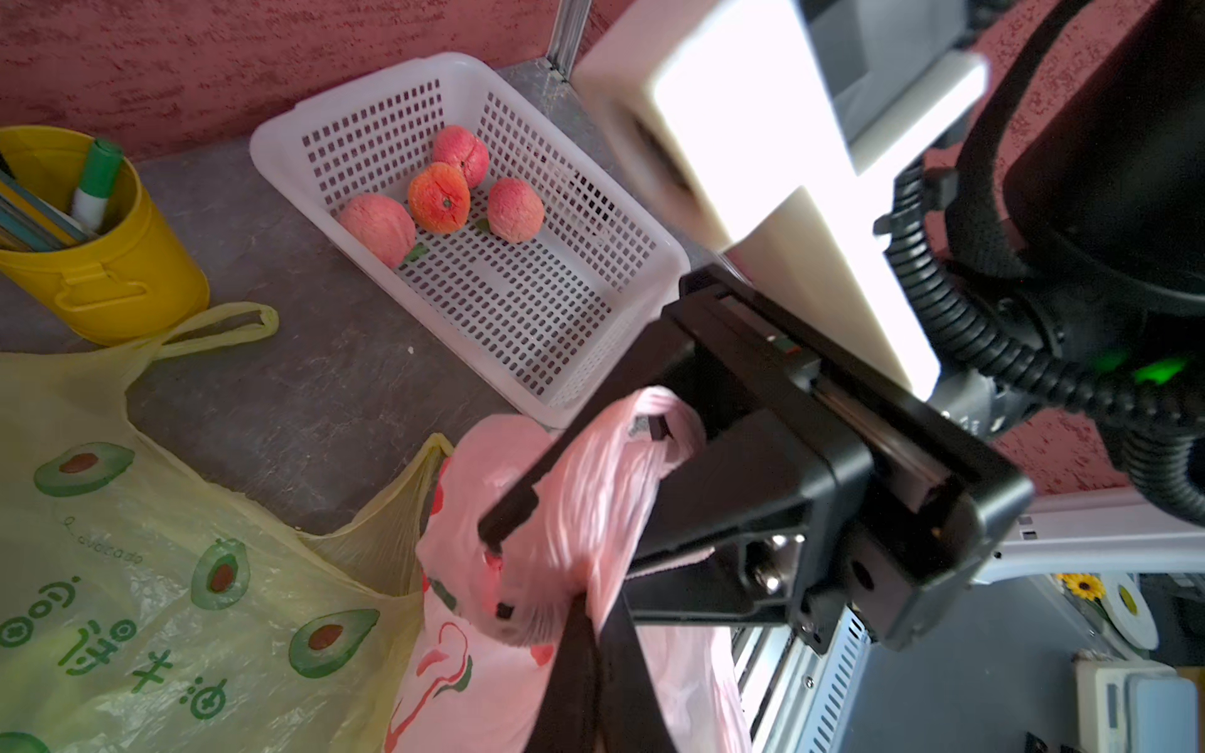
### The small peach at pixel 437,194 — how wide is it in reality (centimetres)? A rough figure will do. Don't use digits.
six centimetres

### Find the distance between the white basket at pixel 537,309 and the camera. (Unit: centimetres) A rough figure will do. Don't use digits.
forty-nine centimetres

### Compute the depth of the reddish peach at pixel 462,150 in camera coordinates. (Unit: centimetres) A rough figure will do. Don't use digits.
forty-seven centimetres

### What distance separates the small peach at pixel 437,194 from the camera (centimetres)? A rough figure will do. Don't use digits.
forty-three centimetres

